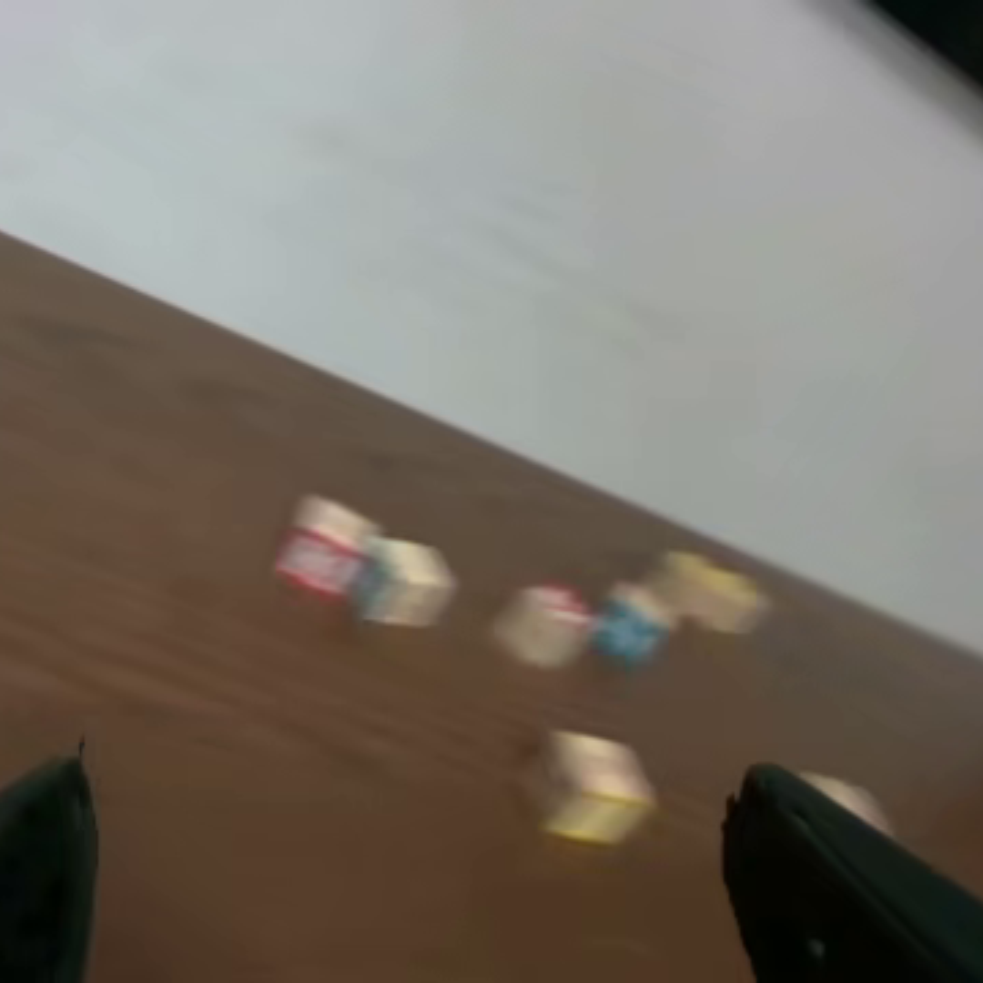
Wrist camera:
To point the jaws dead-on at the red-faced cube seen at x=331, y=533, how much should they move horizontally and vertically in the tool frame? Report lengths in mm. Left: 39 millimetres, down: 127 millimetres
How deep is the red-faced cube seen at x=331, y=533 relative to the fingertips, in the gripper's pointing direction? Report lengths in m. Approximately 0.293 metres
